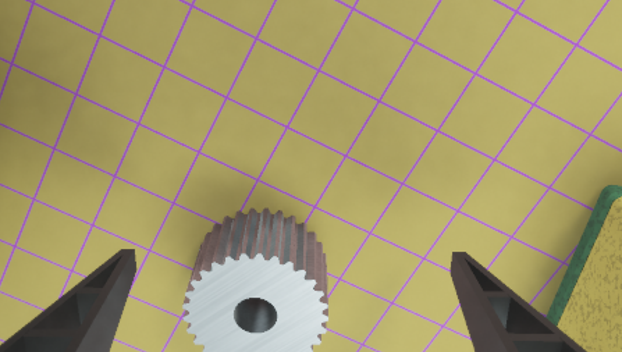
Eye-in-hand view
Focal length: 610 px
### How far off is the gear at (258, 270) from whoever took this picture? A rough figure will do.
approximately 16 cm

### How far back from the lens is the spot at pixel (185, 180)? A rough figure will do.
approximately 17 cm

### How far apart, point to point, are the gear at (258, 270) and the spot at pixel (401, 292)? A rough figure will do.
approximately 5 cm

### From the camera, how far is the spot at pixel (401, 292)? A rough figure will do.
approximately 19 cm

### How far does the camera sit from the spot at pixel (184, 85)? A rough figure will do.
approximately 16 cm

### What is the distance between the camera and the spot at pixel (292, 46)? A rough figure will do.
approximately 16 cm

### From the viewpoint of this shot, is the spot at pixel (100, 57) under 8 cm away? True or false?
false

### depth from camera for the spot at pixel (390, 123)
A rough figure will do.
approximately 17 cm

